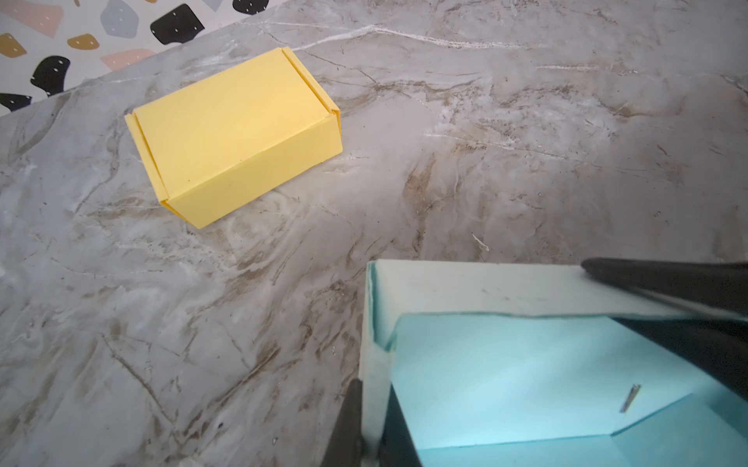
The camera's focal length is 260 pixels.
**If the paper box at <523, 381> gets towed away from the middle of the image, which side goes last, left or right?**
Left

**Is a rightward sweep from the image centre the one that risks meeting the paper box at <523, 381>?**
Yes

